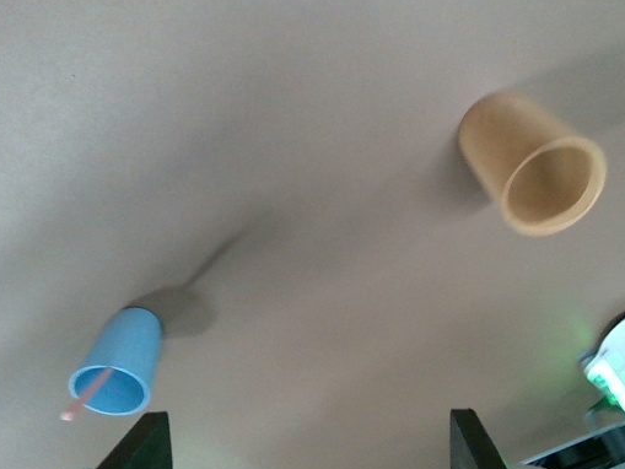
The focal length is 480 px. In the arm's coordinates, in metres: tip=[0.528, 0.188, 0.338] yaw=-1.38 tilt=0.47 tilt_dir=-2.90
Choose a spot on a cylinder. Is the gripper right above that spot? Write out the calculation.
Cylinder: at (543, 172)
Where the gripper would land: (316, 107)
Offset right in the picture ≈ 0.203 m
Offset up in the picture ≈ -0.046 m
Picture right, in the arm's axes = (cos(yaw), sin(yaw)) = (cos(-1.38), sin(-1.38)) = (0.190, -0.982)
Picture up, in the arm's axes = (-sin(yaw), cos(yaw)) = (0.982, 0.190)
Move = offset right · picture right + offset up · picture up = 0.203 · (0.190, -0.982) + (-0.046) · (0.982, 0.190) = (-0.007, -0.208) m
New position = tip + move = (0.528, 0.188) + (-0.007, -0.208) = (0.521, -0.020) m
Length of the move = √((-0.007)² + (-0.208)²) = 0.208 m
Lined up (within 0.02 m)? 0.208 ≥ 0.02, so no
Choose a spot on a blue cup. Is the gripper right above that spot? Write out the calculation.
Blue cup: at (125, 348)
Where the gripper would land: (316, 107)
Offset right in the picture ≈ -0.211 m
Offset up in the picture ≈ -0.228 m
Picture right, in the arm's axes = (cos(yaw), sin(yaw)) = (cos(-1.38), sin(-1.38)) = (0.190, -0.982)
Picture up, in the arm's axes = (-sin(yaw), cos(yaw)) = (0.982, 0.190)
Move = offset right · picture right + offset up · picture up = -0.211 · (0.190, -0.982) + (-0.228) · (0.982, 0.190) = (-0.264, 0.164) m
New position = tip + move = (0.528, 0.188) + (-0.264, 0.164) = (0.264, 0.352) m
Length of the move = √((-0.264)² + 0.164²) = 0.311 m
Lined up (within 0.02 m)? 0.311 ≥ 0.02, so no
